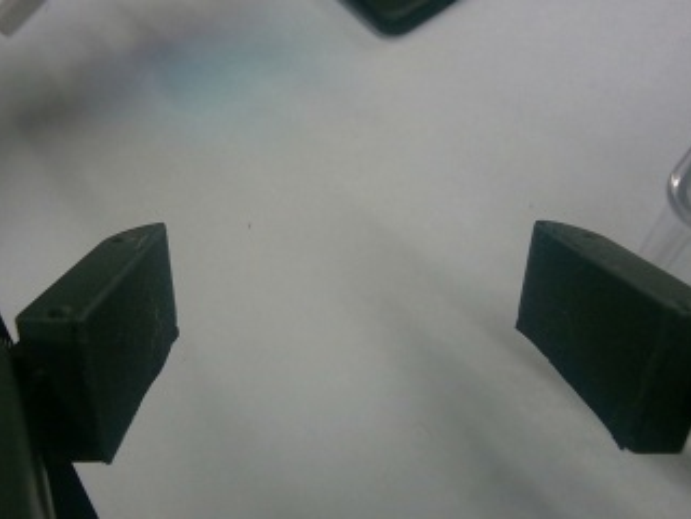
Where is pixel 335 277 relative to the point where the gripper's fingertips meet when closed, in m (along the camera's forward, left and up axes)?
(0.068, 0.005, 0.001)

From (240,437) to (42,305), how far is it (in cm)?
10.8

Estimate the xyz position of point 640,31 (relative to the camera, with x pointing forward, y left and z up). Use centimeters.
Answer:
(19.7, -11.9, 9.2)

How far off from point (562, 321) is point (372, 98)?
15.6 cm

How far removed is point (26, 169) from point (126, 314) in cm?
24.9

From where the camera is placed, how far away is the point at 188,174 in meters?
0.227

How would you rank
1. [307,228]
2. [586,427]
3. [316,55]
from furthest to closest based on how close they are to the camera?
[316,55]
[307,228]
[586,427]

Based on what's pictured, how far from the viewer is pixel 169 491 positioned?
0.159m

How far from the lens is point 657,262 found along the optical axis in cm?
15.3

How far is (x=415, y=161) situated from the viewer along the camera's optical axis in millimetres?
196

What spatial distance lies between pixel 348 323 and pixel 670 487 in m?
0.101

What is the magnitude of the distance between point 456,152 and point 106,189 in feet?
0.580

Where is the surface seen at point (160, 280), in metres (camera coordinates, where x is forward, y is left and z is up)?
(0.095, 0.038, -0.004)

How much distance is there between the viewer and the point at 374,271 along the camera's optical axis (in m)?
0.177

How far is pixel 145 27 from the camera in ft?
0.991

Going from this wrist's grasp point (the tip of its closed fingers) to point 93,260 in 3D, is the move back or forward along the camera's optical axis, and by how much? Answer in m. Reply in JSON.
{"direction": "back", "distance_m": 0.029}

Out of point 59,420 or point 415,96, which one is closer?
point 59,420

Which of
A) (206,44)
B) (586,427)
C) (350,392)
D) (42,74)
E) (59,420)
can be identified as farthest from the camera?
(42,74)

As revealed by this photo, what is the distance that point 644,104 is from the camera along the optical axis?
18.1 cm

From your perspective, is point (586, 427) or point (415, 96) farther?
point (415, 96)

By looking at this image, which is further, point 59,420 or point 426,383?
point 426,383

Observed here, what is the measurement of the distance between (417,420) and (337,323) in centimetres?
4.4

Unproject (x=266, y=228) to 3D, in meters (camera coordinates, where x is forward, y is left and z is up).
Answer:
(0.200, 0.034, 0.013)

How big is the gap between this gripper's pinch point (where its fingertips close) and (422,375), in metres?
0.057

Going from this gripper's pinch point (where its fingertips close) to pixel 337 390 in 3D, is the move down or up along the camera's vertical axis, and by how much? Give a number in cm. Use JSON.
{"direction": "down", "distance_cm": 3.6}

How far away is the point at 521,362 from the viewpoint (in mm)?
150

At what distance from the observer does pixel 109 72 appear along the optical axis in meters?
0.289
